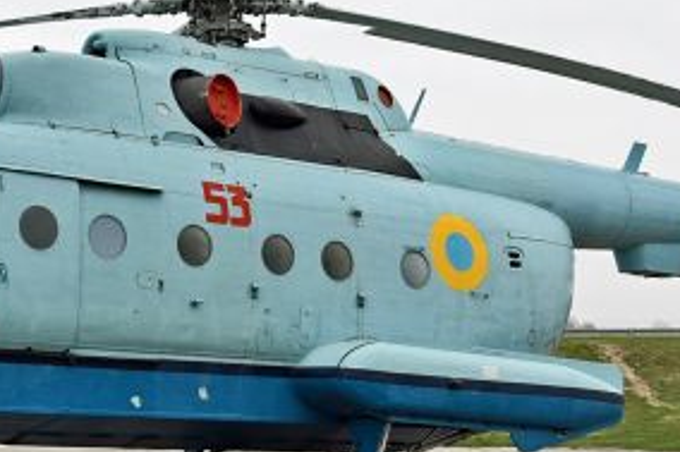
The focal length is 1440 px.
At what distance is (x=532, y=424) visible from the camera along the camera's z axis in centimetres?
1337

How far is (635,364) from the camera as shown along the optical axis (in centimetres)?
4703

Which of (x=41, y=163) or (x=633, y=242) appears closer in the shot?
(x=41, y=163)

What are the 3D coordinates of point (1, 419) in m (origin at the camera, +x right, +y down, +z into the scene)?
(-2.60, 1.49, 10.99)

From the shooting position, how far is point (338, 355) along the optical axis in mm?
12541

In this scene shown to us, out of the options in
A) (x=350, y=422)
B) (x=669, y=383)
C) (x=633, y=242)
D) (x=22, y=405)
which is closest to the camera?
(x=22, y=405)

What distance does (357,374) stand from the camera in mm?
12364

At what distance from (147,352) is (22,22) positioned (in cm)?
357

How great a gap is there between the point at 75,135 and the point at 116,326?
1.64m

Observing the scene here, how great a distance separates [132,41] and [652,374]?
35.3 metres

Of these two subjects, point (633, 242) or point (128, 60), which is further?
point (633, 242)

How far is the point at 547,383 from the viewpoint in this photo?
13430 mm

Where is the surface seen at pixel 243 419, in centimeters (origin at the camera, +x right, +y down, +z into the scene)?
(-83, 165, 1223)

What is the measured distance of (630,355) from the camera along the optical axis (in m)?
48.2

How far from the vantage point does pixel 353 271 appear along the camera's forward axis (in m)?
13.1

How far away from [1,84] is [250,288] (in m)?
2.70

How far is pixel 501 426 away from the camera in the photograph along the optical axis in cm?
1323

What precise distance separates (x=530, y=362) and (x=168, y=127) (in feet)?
13.4

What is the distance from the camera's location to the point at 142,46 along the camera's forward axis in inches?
505

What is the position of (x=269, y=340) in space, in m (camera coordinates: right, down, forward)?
(-0.61, 0.99, 12.43)

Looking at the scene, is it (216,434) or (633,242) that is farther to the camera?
(633,242)

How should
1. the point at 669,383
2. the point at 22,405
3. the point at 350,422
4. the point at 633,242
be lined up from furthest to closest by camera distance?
the point at 669,383 → the point at 633,242 → the point at 350,422 → the point at 22,405

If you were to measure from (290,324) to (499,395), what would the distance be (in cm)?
206
